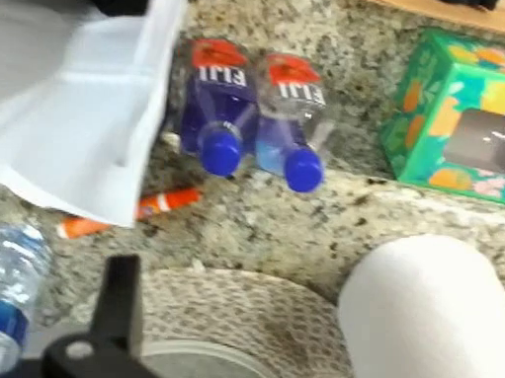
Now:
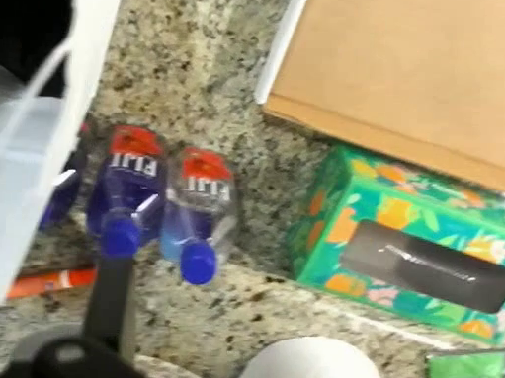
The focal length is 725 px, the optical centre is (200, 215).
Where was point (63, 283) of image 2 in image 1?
[161, 206]
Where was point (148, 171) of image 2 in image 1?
[238, 81]
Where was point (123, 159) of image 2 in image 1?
[210, 72]
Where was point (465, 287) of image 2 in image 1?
out of view
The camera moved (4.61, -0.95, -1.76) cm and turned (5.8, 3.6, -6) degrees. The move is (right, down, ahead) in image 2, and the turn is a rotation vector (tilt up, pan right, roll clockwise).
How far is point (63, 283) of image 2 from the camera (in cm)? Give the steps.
In image 1: (161, 206)
Lens distortion: small
With the camera's turn undone = (161, 206) rotated by (-5.8, -3.6, 6) degrees = (112, 273)
Parallax in x = 112 − 63 = 49 px
Pixels from centre = 112 − 200 = -88 px
Depth = (focal length × move right − pixels from centre × move ahead) / parallax = (725 × 4.61 − (-88) × (-1.76)) / 49 = (3342.25 − 154.88) / 49 = 3187.37 / 49 = 65.0 cm
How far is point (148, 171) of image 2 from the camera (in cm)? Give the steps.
In image 1: (238, 81)
Lens distortion: small
With the camera's turn undone = (238, 81) rotated by (-5.8, -3.6, 6) degrees = (202, 158)
Parallax in x = 202 − 148 = 54 px
Pixels from centre = 202 − 200 = 2 px
Depth = (focal length × move right − pixels from centre × move ahead) / parallax = (725 × 4.61 − 2 × (-1.76)) / 54 = (3342.25 − (-3.52)) / 54 = 3345.77 / 54 = 62.0 cm
